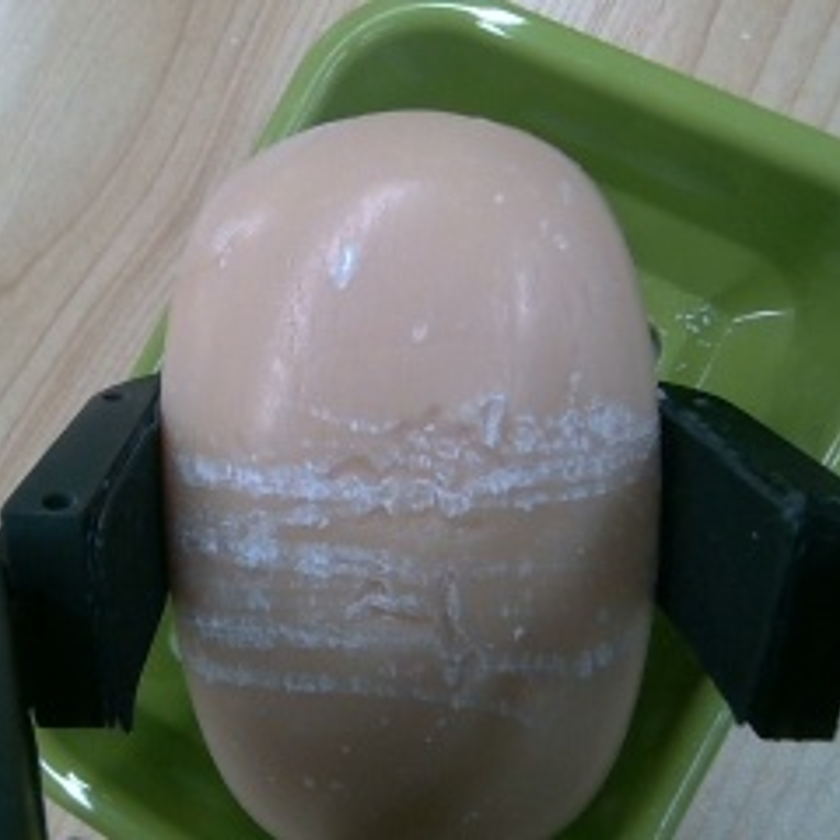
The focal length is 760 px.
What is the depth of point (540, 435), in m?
0.069
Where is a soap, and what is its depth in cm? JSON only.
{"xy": [407, 474], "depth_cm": 6.9}
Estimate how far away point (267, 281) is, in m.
0.072
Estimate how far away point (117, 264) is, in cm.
14.9
